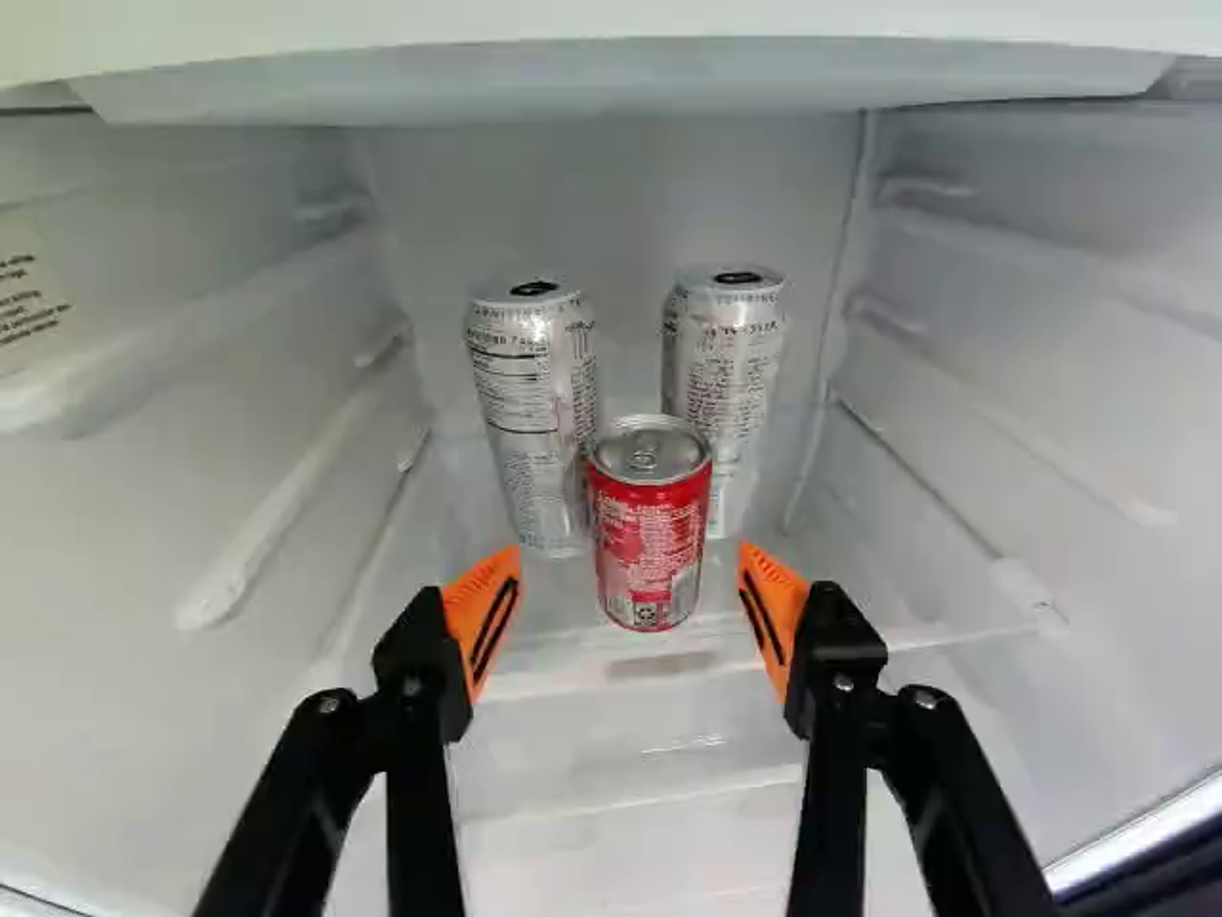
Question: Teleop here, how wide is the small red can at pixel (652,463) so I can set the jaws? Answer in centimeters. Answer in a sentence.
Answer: The estimated width of the small red can at pixel (652,463) is 5.0 cm.

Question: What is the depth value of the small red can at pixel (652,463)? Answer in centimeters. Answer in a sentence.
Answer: The small red can at pixel (652,463) sits 19.6 cm from the camera.

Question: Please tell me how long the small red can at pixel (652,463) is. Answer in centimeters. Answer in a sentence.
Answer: Taking its longest dimension, the small red can at pixel (652,463) measures about 10.7 cm.

